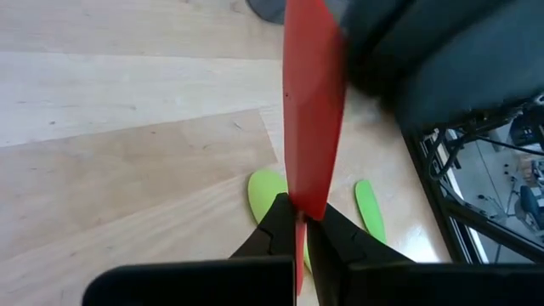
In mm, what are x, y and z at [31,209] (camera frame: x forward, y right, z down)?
(115, -103, 23)

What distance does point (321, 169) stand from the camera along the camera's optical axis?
0.08 metres

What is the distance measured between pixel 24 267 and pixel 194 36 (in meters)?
0.17

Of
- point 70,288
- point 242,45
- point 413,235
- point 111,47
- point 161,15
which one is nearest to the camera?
point 70,288

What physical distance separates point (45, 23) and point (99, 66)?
1.17 inches

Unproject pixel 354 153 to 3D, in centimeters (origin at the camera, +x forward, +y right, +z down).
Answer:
(31.4, 9.1, -0.3)

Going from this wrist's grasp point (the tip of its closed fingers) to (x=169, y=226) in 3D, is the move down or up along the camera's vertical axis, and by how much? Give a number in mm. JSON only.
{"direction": "down", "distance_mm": 21}

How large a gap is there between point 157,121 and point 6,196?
78 millimetres

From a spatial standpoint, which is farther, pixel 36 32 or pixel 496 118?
pixel 496 118

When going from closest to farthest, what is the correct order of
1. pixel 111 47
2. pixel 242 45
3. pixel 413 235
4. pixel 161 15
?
pixel 111 47
pixel 161 15
pixel 242 45
pixel 413 235

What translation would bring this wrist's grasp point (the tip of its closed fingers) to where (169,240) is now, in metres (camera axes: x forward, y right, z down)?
(0.043, -0.068, 0.028)

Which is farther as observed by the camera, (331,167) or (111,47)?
(111,47)

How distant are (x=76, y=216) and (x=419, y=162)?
0.44m

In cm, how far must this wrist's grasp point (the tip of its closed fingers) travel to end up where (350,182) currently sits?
19.7

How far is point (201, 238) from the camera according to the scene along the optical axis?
0.544 ft

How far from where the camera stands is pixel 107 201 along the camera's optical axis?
0.447 feet

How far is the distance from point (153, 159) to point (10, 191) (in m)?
0.06

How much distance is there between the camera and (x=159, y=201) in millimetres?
154

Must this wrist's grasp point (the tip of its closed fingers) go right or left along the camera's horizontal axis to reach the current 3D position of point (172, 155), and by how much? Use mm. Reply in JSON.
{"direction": "left", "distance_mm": 72}

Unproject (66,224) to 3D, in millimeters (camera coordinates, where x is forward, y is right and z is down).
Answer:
(122, -93, 31)

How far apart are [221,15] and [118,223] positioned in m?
0.18

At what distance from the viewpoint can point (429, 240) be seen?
38.7 centimetres

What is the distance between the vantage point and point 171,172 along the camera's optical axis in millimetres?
164

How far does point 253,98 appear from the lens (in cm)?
23.1

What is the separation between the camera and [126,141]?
0.15m

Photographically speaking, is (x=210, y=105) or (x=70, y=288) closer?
(x=70, y=288)

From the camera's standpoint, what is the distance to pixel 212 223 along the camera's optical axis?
17.3 centimetres
